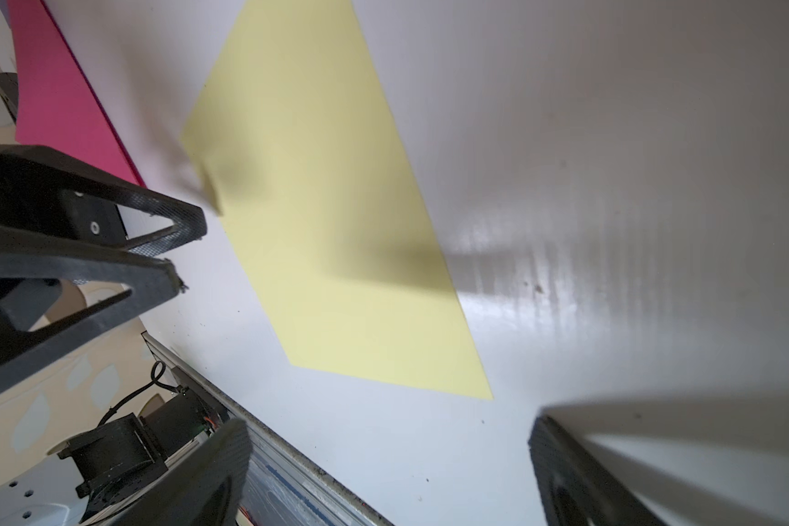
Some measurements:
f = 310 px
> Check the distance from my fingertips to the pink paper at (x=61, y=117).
13.2 inches.
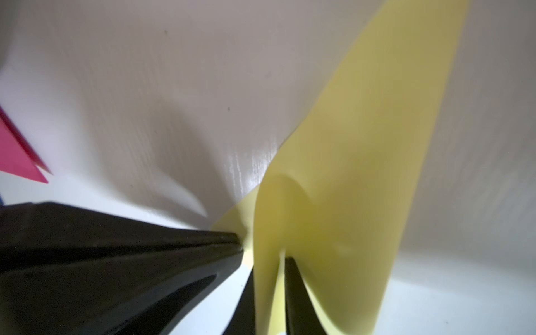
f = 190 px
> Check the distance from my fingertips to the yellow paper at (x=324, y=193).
1.9 inches.
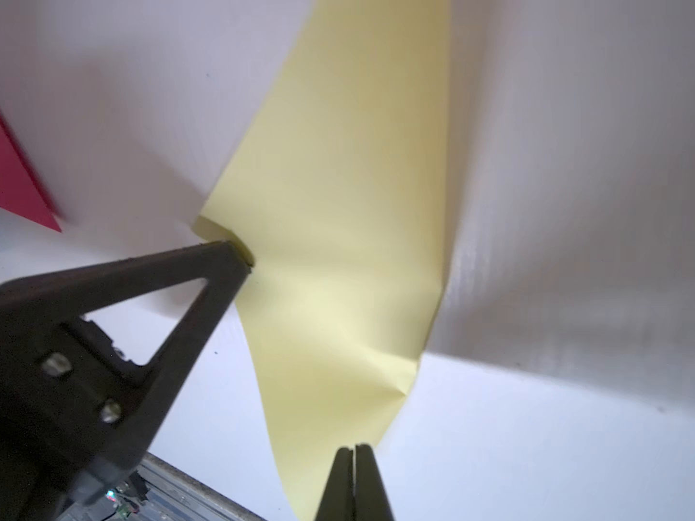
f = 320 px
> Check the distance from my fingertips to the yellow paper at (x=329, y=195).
3.0 inches.
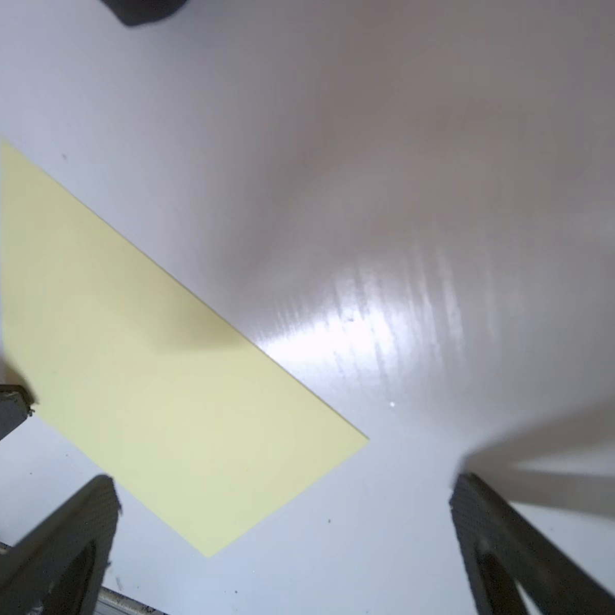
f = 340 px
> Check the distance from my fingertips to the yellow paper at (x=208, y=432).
1.8 inches.
